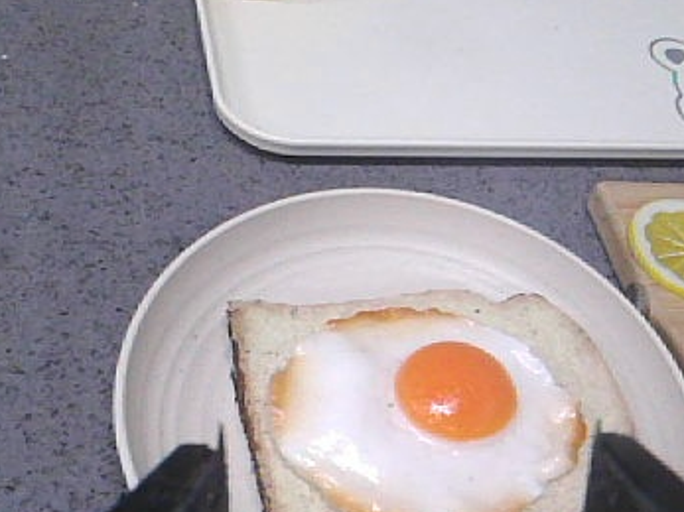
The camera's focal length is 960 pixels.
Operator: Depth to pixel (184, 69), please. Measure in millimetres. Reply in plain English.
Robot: Close to 457 millimeters.
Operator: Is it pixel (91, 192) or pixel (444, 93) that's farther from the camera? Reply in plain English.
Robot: Pixel (444, 93) is further away.
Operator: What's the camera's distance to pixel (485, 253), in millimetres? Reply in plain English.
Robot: 388 millimeters or so.
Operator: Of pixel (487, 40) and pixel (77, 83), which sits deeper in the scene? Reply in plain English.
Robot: Pixel (487, 40) is the farther one.
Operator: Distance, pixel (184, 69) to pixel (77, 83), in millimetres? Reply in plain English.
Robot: Approximately 48 millimeters.
